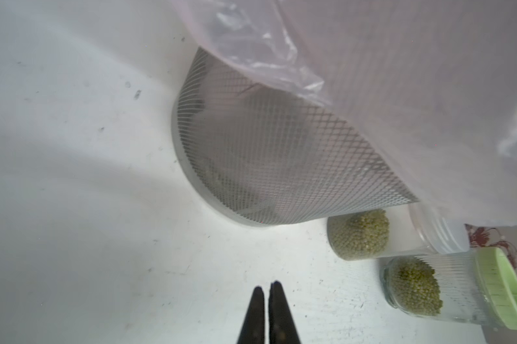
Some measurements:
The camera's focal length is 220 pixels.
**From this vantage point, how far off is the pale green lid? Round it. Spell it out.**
Twenty-three centimetres

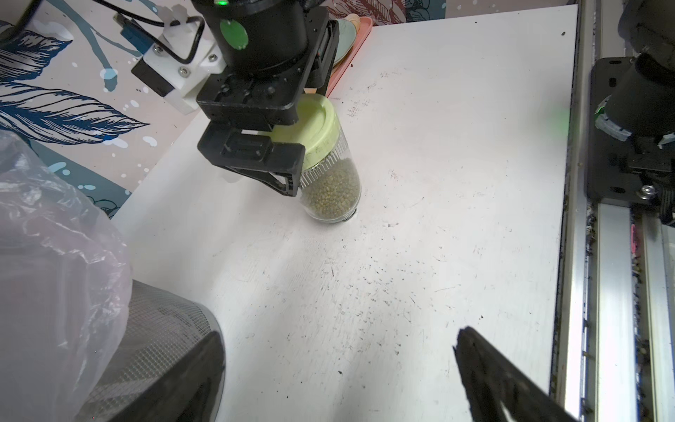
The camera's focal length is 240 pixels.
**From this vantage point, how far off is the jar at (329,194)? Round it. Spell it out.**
Twenty-five centimetres

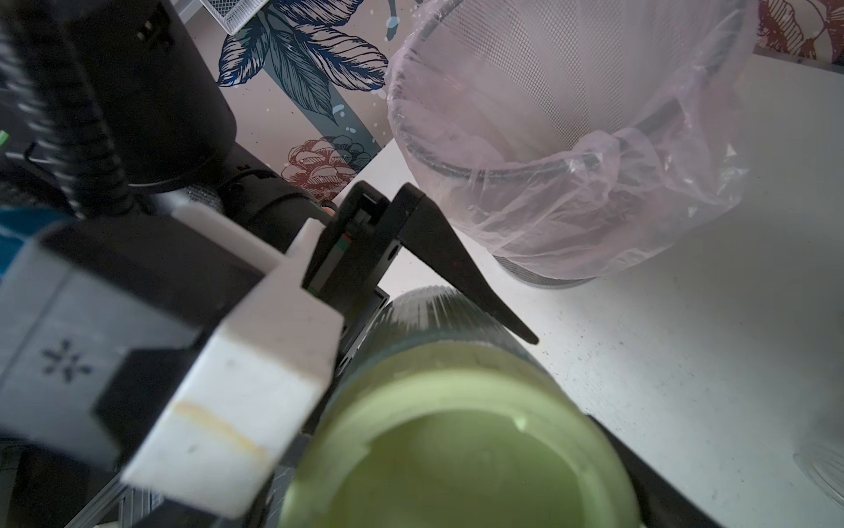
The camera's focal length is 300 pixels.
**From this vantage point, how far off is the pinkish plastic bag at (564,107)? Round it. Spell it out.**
Thirty-seven centimetres

